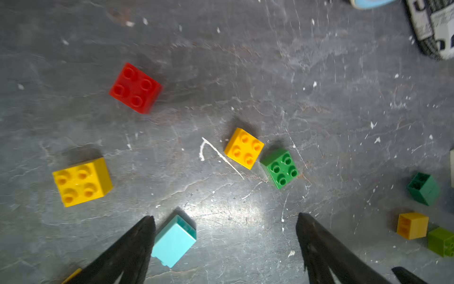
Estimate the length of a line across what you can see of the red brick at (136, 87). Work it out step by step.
Physical size ~ 3.1 cm
Edges: (126, 105), (145, 74)
Size in pixels = sqrt((145 - 126)**2 + (105 - 74)**2) = 36 px
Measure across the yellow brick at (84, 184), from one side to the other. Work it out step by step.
Physical size ~ 3.2 cm
Edges: (78, 165), (89, 201)
Size in pixels = sqrt((89 - 78)**2 + (201 - 165)**2) = 38 px
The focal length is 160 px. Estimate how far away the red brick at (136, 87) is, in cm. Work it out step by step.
Distance = focal length * physical size / size in pixels = 160 * 3.1 / 36 = 13.8 cm
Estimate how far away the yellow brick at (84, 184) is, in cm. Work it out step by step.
Distance = focal length * physical size / size in pixels = 160 * 3.2 / 38 = 13.5 cm
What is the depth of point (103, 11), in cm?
14.8
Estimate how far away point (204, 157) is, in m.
0.182
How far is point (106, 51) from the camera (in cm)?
15.2
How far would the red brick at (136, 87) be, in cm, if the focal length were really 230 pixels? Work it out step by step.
Distance = focal length * physical size / size in pixels = 230 * 3.1 / 36 = 19.8 cm
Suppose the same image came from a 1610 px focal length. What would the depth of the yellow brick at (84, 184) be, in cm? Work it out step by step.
Distance = focal length * physical size / size in pixels = 1610 * 3.2 / 38 = 135.6 cm
